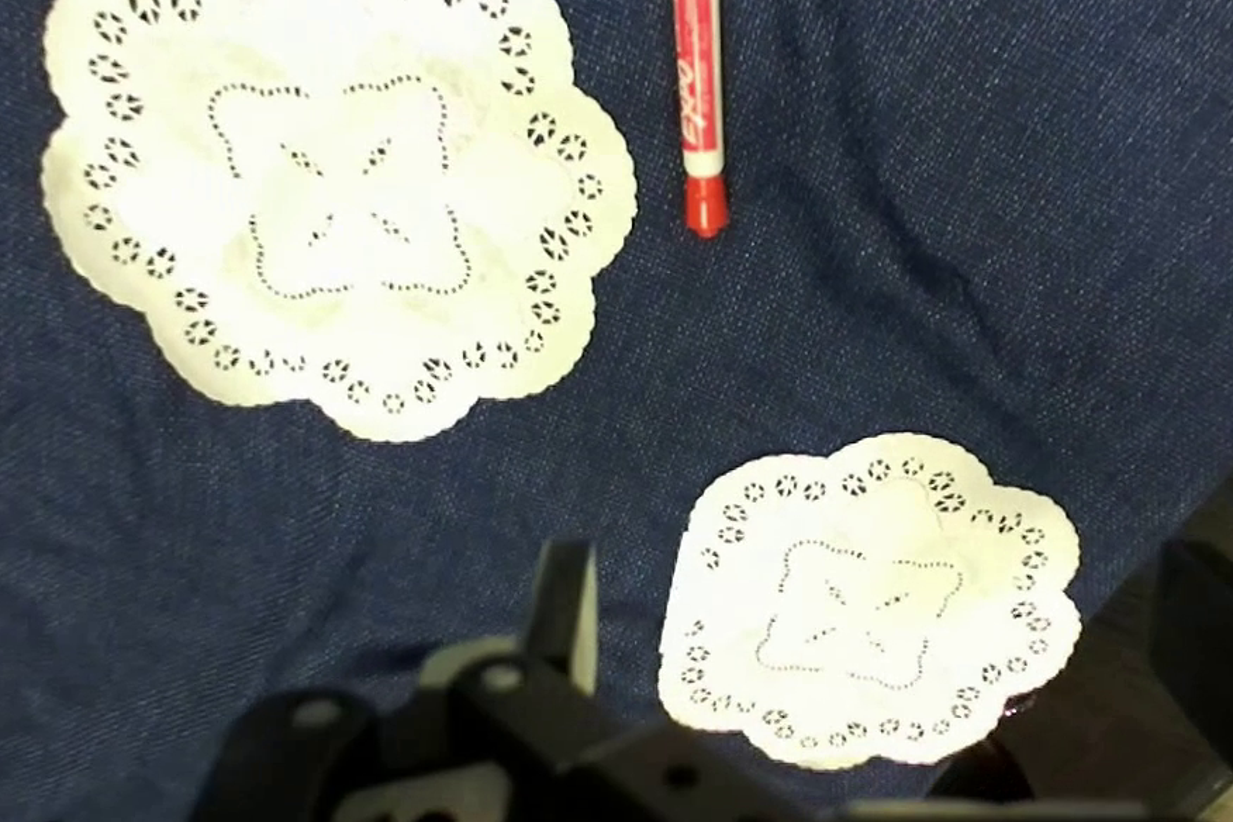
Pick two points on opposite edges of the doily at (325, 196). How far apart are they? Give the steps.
Real span ≈ 25.8 cm
Edges: (44, 196), (635, 196)
Span in pixels = 635 - 44 = 591 px
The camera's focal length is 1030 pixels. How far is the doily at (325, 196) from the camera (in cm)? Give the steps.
Distance from the camera = focal length * real span / span in pixels = 1030 * 25.8 / 591 = 45.0 cm
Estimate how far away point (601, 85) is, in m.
0.421
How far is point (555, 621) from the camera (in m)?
0.130
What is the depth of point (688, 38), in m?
0.403
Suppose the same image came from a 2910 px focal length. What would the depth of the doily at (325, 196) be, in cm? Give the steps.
Distance from the camera = focal length * real span / span in pixels = 2910 * 25.8 / 591 = 127.0 cm
